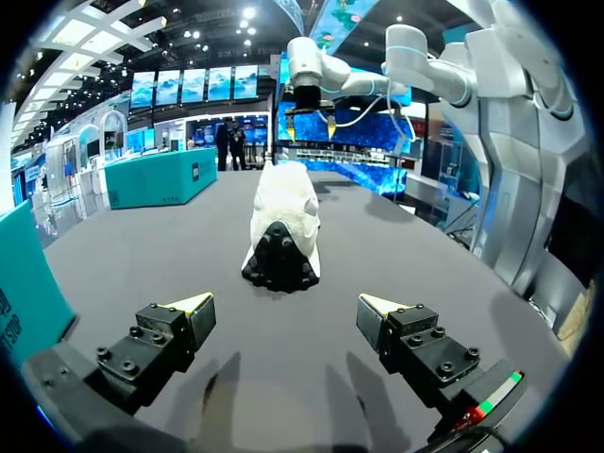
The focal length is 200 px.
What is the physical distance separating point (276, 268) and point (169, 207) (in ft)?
1.369

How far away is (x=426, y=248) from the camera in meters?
0.301

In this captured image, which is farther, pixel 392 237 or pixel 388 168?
pixel 388 168

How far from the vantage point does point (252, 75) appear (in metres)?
4.691

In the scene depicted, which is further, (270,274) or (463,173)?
(463,173)

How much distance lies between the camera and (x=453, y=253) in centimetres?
28.1

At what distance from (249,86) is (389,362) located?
6534 mm

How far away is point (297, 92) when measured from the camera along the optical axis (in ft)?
1.364

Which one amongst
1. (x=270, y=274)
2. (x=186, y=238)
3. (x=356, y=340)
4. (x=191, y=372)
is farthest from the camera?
(x=186, y=238)

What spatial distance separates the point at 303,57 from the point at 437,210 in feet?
8.973

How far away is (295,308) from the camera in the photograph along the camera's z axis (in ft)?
0.606

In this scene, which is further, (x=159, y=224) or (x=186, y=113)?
(x=186, y=113)

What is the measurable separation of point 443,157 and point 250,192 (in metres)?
2.516

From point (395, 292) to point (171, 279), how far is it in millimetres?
270

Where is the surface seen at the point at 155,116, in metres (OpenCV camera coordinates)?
(-4.314, -3.364, 4.314)

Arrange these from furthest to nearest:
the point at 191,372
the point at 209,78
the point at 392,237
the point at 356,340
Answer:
1. the point at 209,78
2. the point at 392,237
3. the point at 356,340
4. the point at 191,372

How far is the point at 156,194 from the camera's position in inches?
17.53

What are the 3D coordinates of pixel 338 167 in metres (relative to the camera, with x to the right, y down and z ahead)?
(0.583, -0.801, 2.617)

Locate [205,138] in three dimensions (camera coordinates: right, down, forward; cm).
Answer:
(-274.5, -266.5, 521.4)

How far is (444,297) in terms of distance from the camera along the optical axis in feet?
0.603

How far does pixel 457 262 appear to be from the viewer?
0.254 metres

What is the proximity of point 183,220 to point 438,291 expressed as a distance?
1.530 ft

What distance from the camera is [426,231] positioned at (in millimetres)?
372
